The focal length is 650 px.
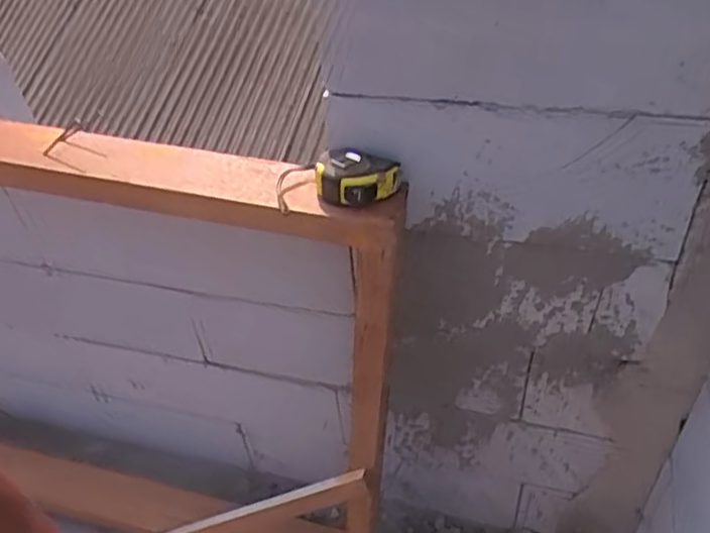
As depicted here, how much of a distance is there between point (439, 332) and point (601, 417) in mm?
293

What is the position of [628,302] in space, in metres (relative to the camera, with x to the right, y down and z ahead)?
(0.362, 0.047, 0.861)

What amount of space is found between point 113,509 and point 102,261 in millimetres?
572

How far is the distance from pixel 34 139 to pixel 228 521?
30.55 inches

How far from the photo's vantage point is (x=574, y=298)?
34.78 inches

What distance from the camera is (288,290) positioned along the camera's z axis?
104.5cm

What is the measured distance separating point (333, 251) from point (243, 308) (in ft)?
0.796

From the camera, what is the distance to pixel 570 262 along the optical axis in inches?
33.17

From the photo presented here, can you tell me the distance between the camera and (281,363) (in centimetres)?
118.4

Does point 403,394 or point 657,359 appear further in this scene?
point 403,394

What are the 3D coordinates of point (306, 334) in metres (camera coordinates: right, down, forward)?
(-0.083, 0.115, 1.103)

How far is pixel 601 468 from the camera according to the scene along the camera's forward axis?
1.124m

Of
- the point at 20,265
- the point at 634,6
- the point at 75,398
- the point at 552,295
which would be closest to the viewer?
the point at 634,6

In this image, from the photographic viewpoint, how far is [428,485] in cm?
131.3

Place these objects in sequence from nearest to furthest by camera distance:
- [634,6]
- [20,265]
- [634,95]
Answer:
[634,6] < [634,95] < [20,265]

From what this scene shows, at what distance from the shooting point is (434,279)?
0.940 metres

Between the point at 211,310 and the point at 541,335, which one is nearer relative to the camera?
the point at 541,335

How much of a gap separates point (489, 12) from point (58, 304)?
100.2cm

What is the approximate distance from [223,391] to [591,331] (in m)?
0.730

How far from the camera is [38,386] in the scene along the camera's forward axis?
1503 mm

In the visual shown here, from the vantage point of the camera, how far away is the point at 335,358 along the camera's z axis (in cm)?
111.8

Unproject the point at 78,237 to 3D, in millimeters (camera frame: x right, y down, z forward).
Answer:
(-473, -49, 1113)

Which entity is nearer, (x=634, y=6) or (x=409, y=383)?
(x=634, y=6)
